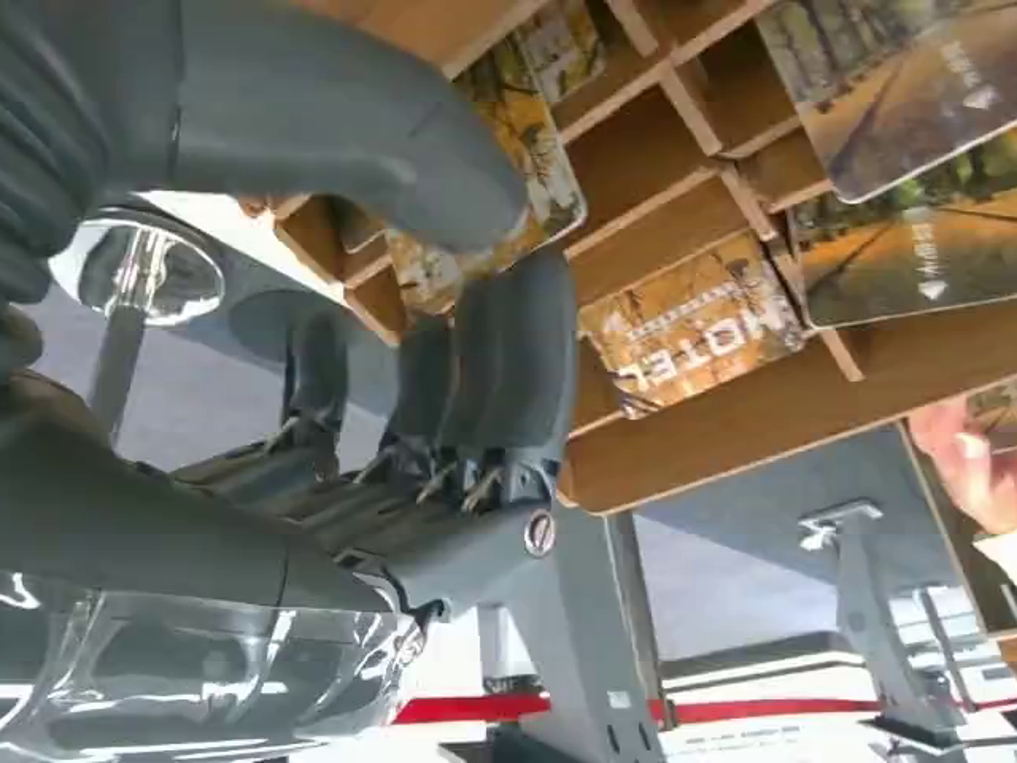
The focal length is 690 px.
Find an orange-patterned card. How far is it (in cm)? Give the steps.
Pixel: (699, 325)
Opposite edges: (608, 366), (782, 286)
Size in pixels = √((782 - 608)² + (366 - 286)²) = 192 px
Actual size ≈ 5.4 cm
Distance from the camera = focal length · actual size / size in pixels = 690 · 5.4 / 192 = 19.4 cm
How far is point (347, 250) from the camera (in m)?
0.197
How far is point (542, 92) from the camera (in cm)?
16.5
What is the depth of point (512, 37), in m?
0.171
